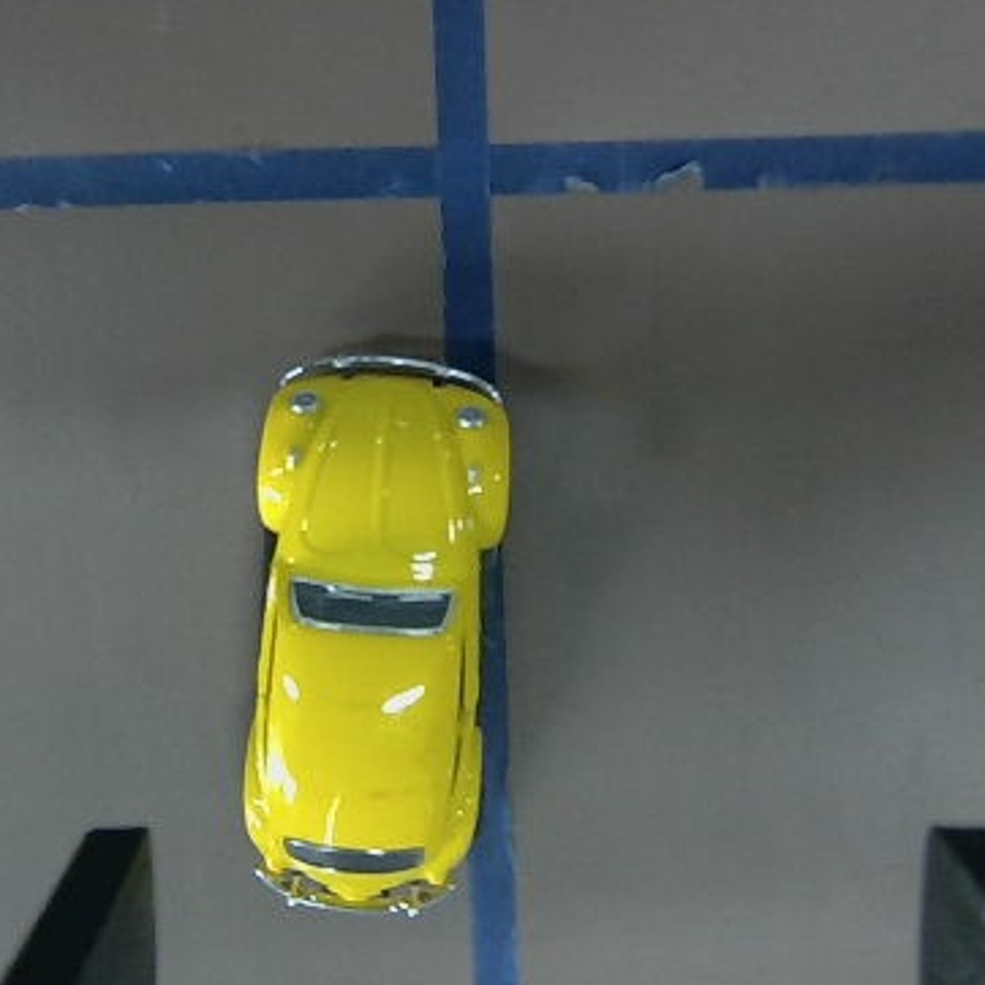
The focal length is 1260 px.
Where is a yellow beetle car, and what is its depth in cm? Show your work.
Location: (374, 659)
Edges: (365, 911), (389, 359)
Apparent size = sqrt((389 - 365)**2 + (911 - 359)**2) = 553 px
Real size ~ 10.8 cm
Depth = focal length * real size / apparent size = 1260 * 10.8 / 553 = 24.6 cm
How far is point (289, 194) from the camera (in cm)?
24.4
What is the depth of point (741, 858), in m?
0.27
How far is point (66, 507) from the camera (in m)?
0.26
